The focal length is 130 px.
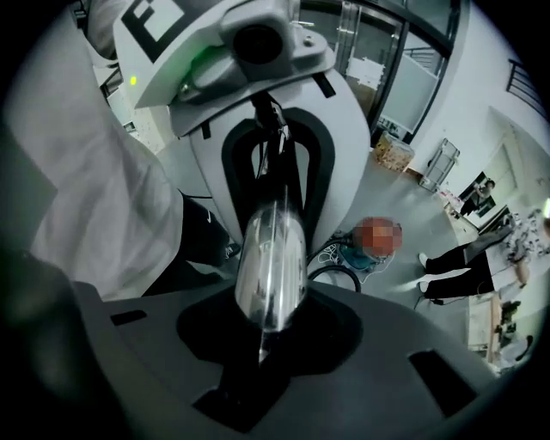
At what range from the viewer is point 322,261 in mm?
990

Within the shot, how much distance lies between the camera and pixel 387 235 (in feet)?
2.097

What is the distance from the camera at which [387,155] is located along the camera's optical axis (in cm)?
173.3

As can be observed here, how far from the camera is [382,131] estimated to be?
1802mm

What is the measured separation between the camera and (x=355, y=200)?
139.3cm

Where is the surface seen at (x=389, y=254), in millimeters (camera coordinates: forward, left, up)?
(648, -753, -249)

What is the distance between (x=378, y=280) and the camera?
898 millimetres

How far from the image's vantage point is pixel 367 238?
690 millimetres

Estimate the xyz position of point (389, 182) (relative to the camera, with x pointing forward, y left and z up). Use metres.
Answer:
(1.678, -1.934, 0.546)

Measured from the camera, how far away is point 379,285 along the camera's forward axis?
87.2 cm

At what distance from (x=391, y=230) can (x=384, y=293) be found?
0.661 metres

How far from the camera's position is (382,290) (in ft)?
2.770

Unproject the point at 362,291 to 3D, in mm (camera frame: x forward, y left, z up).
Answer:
(854, -739, -622)
